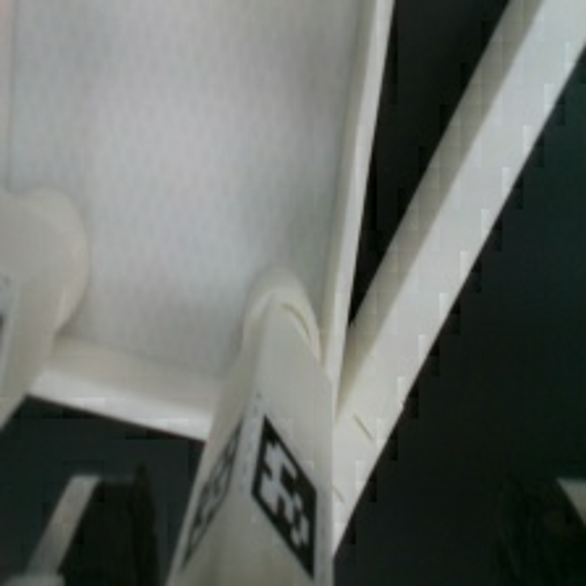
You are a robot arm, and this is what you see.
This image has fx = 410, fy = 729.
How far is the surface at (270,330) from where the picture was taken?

0.142 meters

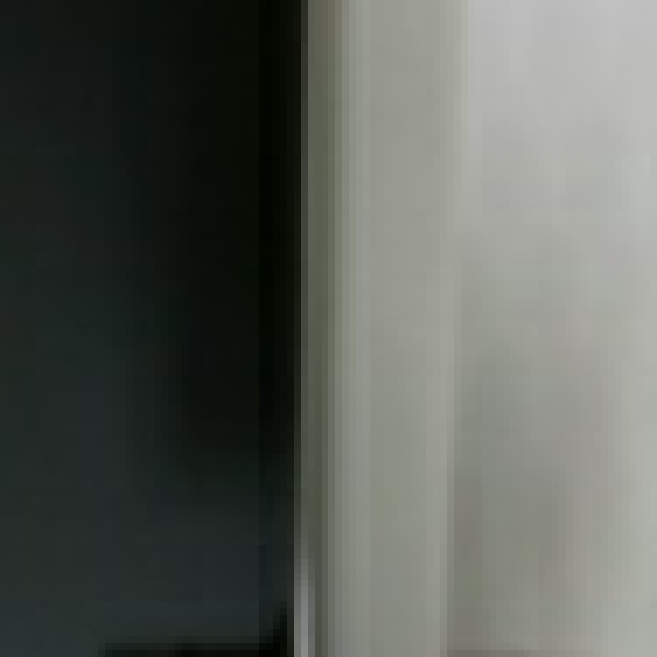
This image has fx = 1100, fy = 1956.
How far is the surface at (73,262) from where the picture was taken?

0.111 meters

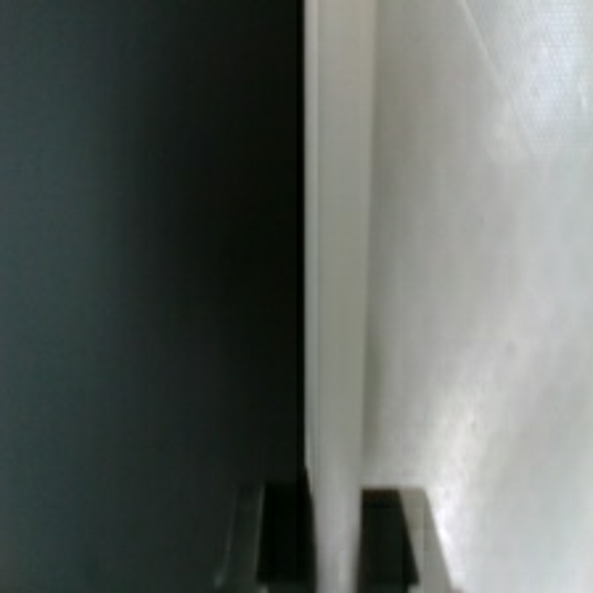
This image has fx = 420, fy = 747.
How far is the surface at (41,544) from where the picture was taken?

0.125 meters

